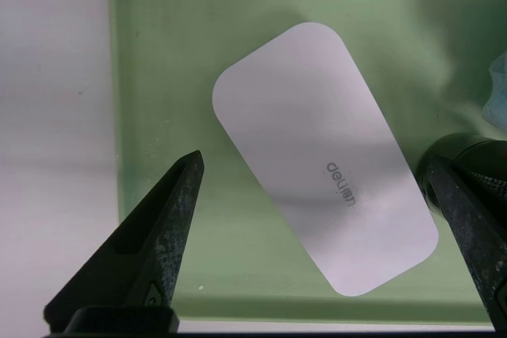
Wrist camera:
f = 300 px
### How wide is the white case from the gripper's point of view?
About 60 millimeters

### longest dimension the white case
About 127 millimeters

### Where along the depth axis is the white case, counting from the camera?
About 130 millimeters

